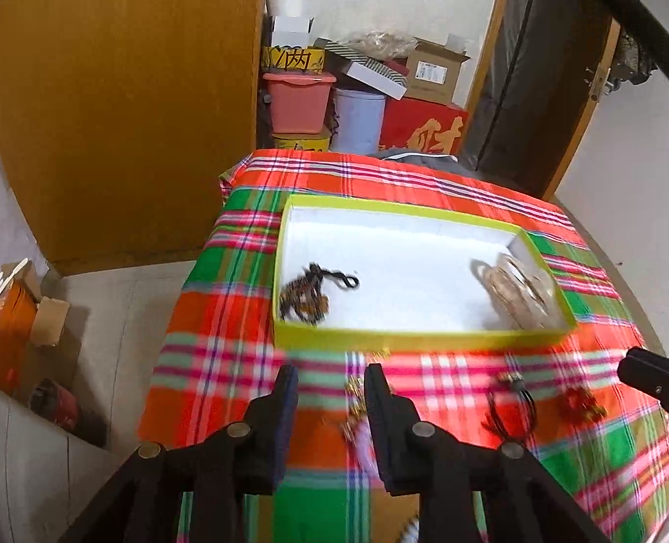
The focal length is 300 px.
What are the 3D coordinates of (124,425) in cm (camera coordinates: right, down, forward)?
(-52.1, 36.7, 52.8)

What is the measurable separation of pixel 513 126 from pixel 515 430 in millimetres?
2050

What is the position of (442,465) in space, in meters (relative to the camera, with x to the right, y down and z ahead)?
(0.026, 0.046, 0.058)

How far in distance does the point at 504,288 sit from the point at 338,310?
0.16 meters

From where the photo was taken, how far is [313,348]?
0.20 m

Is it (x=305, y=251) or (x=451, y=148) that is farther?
(x=451, y=148)

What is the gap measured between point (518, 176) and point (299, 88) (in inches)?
69.44

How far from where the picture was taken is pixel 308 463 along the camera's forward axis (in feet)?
0.50

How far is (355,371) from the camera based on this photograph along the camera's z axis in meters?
0.20

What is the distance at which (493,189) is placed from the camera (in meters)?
0.45

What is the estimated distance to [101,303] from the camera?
0.75m

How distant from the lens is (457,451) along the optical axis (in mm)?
62

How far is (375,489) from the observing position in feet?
0.47

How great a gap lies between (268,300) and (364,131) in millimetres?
943

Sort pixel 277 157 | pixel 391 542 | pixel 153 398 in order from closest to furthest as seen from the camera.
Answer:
pixel 391 542
pixel 153 398
pixel 277 157

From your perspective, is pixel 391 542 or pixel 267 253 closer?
pixel 391 542

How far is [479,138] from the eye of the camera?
163.0cm
